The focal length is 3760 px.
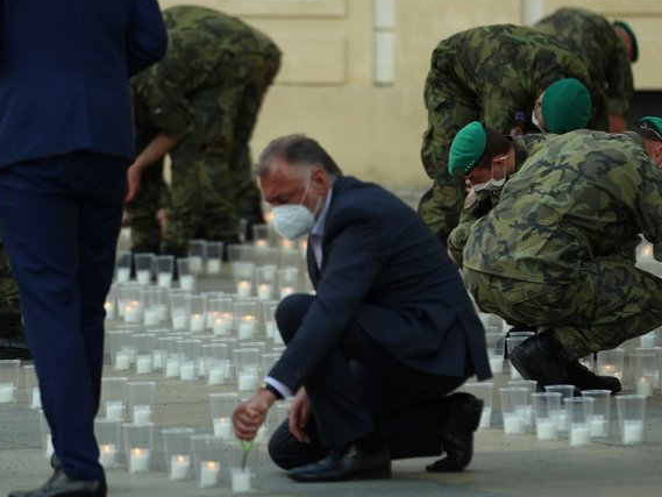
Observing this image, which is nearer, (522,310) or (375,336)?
(375,336)

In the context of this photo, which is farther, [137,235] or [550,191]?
[137,235]

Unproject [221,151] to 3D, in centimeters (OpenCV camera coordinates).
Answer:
(-70, -62, 2420)

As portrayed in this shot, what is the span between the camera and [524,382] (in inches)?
553

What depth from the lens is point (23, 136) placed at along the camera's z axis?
437 inches

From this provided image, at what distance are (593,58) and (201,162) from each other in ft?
9.72

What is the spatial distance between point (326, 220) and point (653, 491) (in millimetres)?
1336

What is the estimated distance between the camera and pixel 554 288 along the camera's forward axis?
48.7 feet

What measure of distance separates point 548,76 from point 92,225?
7980 millimetres

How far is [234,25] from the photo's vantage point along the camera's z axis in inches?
961

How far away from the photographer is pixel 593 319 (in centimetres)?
1492

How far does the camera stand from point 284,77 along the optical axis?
33349 mm

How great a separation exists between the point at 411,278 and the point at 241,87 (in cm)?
1245

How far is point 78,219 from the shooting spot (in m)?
11.4

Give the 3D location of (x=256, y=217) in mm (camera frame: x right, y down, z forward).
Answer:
(-555, -234, 28024)

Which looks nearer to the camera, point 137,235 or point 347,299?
point 347,299

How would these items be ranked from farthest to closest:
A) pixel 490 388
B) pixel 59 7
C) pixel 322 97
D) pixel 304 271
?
1. pixel 322 97
2. pixel 304 271
3. pixel 490 388
4. pixel 59 7

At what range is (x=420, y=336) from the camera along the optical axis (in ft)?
39.2

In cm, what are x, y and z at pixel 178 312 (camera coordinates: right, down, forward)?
(-79, 33, 1946)

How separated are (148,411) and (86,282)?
2.25 meters

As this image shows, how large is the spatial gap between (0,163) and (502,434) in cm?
328

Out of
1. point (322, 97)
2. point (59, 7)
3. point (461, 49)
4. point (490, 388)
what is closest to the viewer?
point (59, 7)

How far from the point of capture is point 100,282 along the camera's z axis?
455 inches
